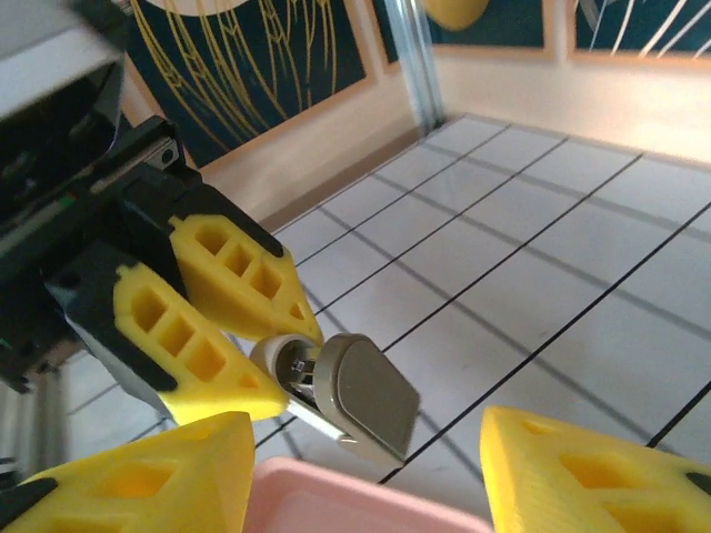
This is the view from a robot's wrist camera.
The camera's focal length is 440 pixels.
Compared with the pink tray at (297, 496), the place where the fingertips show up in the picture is higher.
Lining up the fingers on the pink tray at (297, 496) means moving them 2 in left and 9 in down.
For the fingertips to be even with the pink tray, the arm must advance 6 in.
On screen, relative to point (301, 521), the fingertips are higher.
